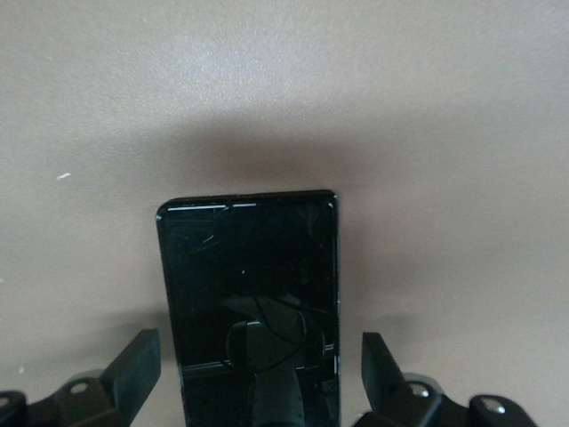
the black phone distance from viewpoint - 13.8 centimetres
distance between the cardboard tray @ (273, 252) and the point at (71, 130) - no cardboard tray in view
